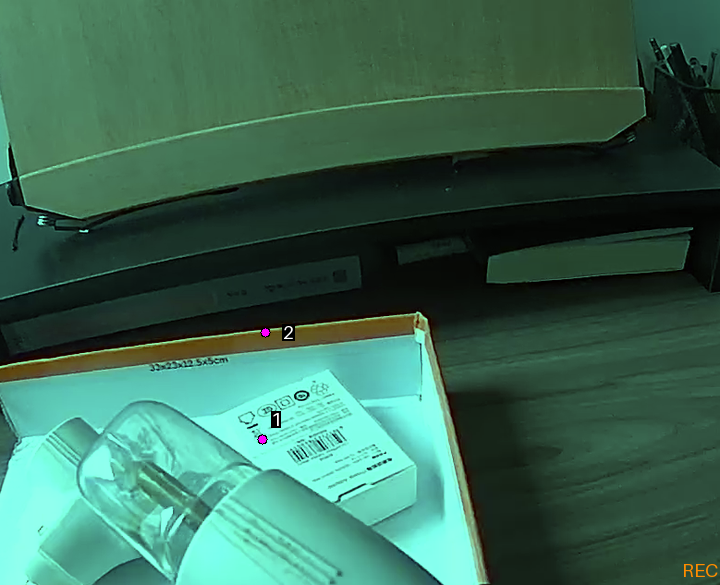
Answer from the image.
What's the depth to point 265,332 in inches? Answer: 13.0 inches.
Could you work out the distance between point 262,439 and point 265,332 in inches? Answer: 2.2 inches.
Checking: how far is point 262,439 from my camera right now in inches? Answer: 11.6 inches.
